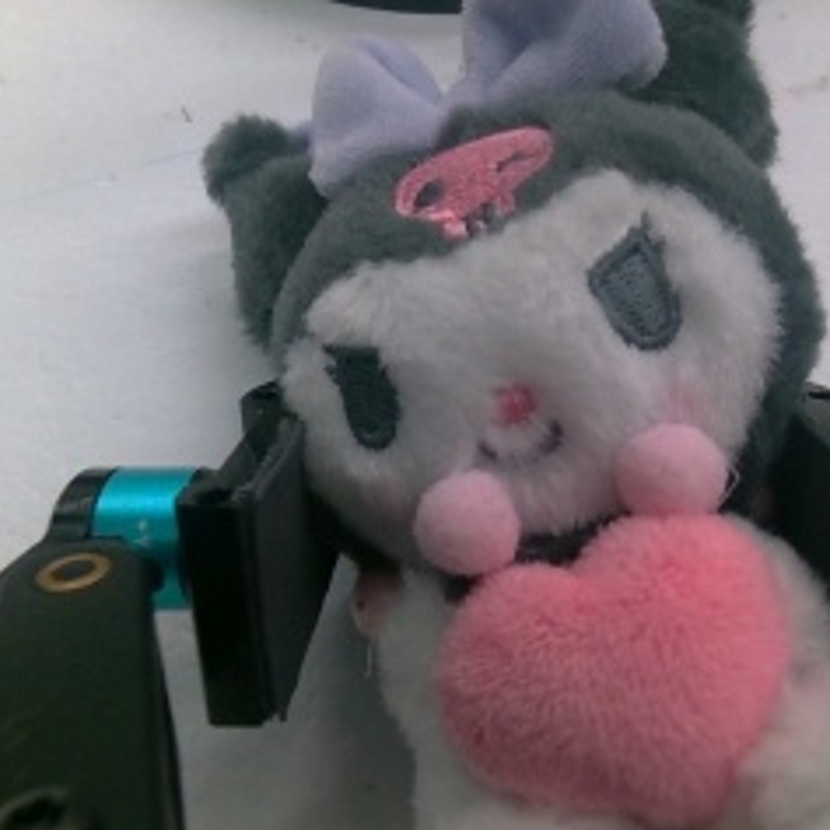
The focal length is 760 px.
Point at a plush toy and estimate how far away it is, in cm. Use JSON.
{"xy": [527, 299], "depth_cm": 7.6}
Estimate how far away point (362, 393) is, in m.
0.08
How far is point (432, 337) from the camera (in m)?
0.08
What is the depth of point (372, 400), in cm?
8.1
